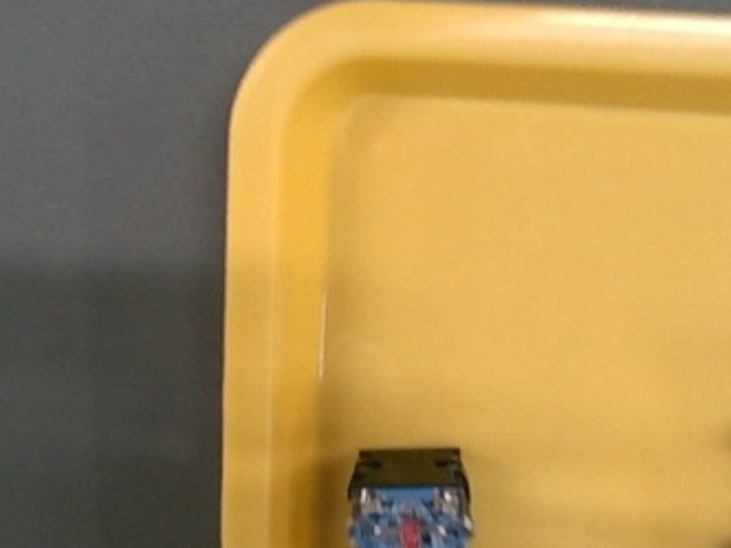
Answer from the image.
Give the depth of the glossy yellow tray near (287, 434) relative to the camera.
(A) 46.7 centimetres
(B) 86.8 centimetres
(C) 13.5 centimetres
(D) 25.1 centimetres
Answer: D
How far off is the point at (62, 29) from whoever took this picture?
(A) 209.3 centimetres
(B) 51.5 centimetres
(C) 25.5 centimetres
(D) 103.8 centimetres
Answer: C
How far is the point at (375, 388) away from the point at (133, 29)?
(A) 13.1 centimetres
(B) 8.9 centimetres
Answer: A
What's the spatial distance between the glossy yellow tray near (287, 434) and the point at (170, 7)?
(A) 13.1 centimetres
(B) 18.6 centimetres
Answer: A
is the point at (375, 388) more distant from the lens than the point at (538, 9)
(A) Yes
(B) No
Answer: A
How far from the camera would you say the point at (291, 340) is?
(A) 24.6 centimetres
(B) 48.9 centimetres
Answer: A
How far away from the viewer does the point at (170, 7) sit?
(A) 40.0 centimetres
(B) 25.2 centimetres
(C) 15.9 centimetres
Answer: B
Okay, the point at (633, 42) versus the point at (133, 29): which one's closer to the camera?
(A) the point at (133, 29)
(B) the point at (633, 42)
Answer: B
